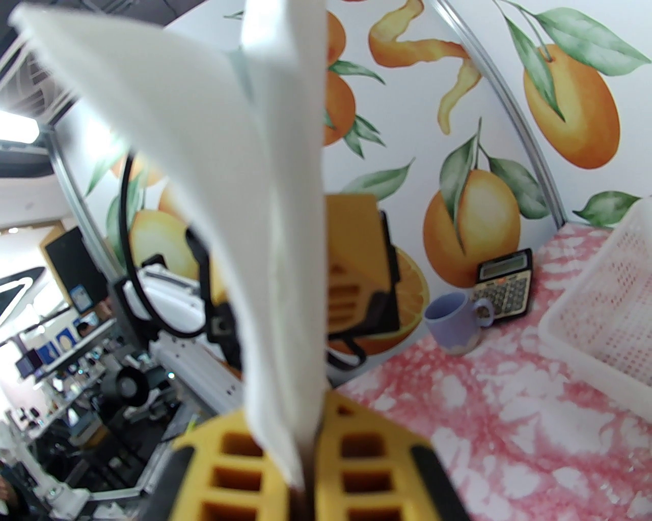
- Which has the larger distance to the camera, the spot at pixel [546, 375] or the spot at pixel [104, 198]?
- Probably the spot at pixel [104, 198].
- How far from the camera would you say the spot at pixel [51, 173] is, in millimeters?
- About 2674 mm from the camera.
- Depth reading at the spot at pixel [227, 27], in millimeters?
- Roughly 642 mm.
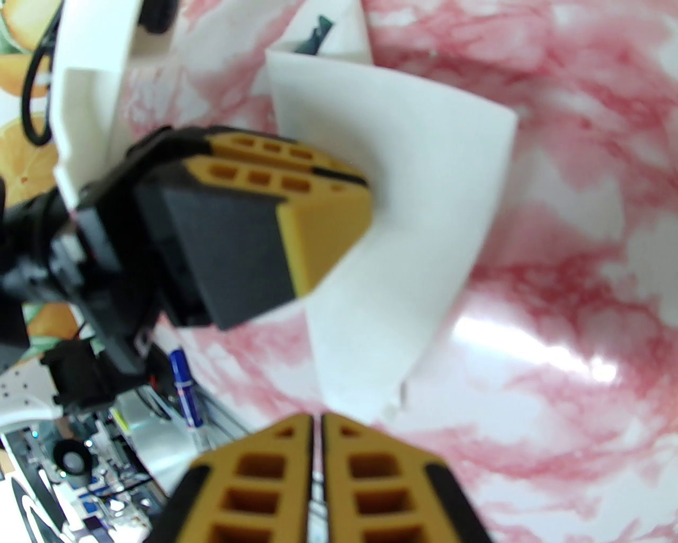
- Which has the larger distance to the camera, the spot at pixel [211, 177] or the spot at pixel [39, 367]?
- Probably the spot at pixel [39, 367].
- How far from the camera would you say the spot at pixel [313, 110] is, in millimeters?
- About 145 mm from the camera.
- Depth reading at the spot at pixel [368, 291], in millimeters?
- Roughly 155 mm.
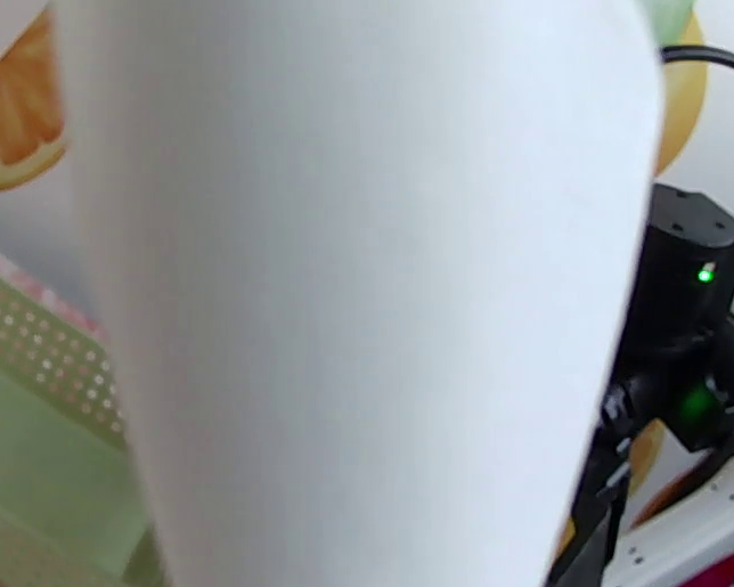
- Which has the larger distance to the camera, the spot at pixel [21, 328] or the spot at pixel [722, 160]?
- Probably the spot at pixel [722, 160].
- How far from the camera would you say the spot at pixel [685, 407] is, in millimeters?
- About 351 mm from the camera.
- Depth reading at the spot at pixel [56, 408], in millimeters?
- Roughly 600 mm.
